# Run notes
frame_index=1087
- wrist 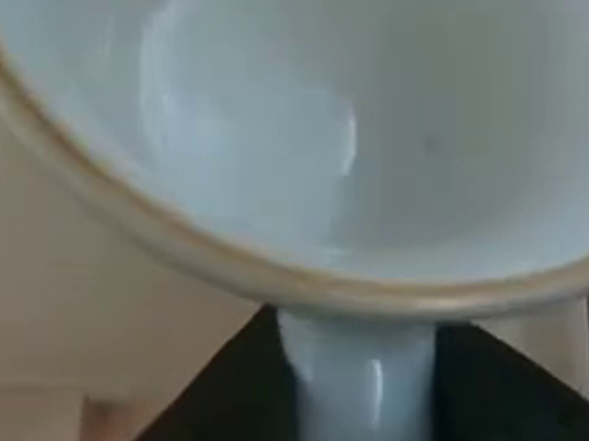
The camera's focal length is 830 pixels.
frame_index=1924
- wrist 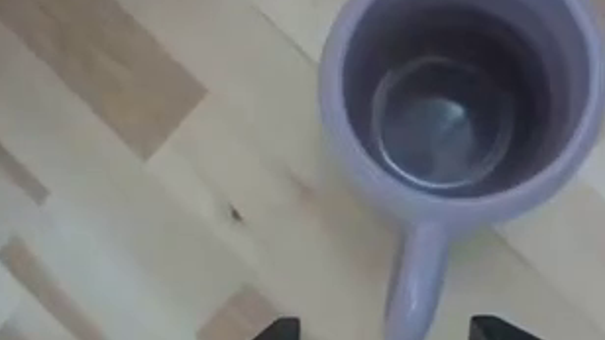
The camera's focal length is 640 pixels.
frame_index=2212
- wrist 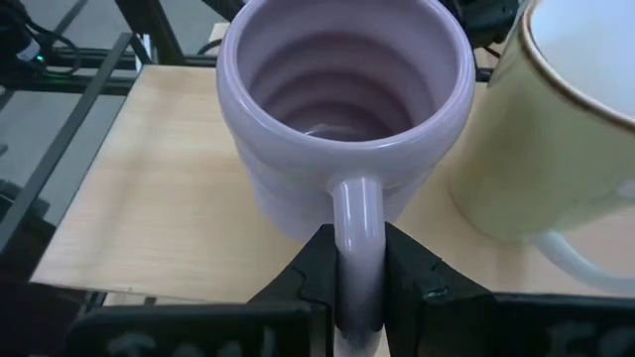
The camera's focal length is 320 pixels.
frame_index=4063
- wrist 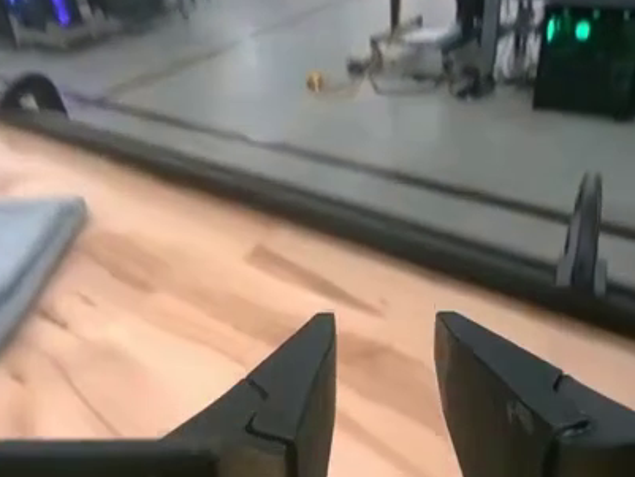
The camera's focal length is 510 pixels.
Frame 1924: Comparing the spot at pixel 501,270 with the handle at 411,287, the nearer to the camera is the handle at 411,287.
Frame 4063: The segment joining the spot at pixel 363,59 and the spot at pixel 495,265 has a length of 3224 mm.
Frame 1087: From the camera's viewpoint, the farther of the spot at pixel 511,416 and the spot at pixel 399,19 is the spot at pixel 399,19.
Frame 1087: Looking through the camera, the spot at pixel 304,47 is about 117 mm away.
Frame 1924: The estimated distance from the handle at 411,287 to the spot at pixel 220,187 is 136 mm.
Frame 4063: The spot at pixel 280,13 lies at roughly 4463 mm from the camera.
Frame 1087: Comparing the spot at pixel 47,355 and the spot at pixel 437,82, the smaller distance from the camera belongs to the spot at pixel 437,82.
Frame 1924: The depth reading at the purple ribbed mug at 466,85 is 286 mm.
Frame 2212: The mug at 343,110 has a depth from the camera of 163 mm.
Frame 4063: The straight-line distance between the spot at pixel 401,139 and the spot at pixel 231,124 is 899 mm.
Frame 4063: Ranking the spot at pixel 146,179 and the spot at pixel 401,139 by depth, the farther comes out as the spot at pixel 401,139.
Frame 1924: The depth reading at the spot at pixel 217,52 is 308 mm.
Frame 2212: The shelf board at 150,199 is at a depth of 225 mm.
